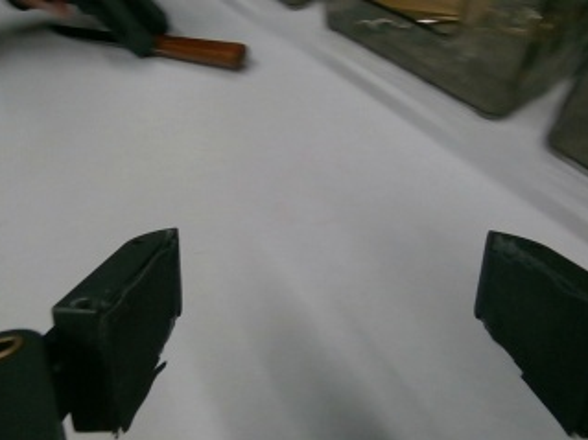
In the comparison between the tabletop located at 286,185 and point 273,385, the closer to the camera is point 273,385.
In this image, point 229,308 is behind point 526,341 by roughly 0.079 m.
Comparing point 172,166 with point 155,52, the nearer to the camera is point 172,166.
Between point 201,418 and point 209,150, the one that lies farther from the camera is point 209,150.
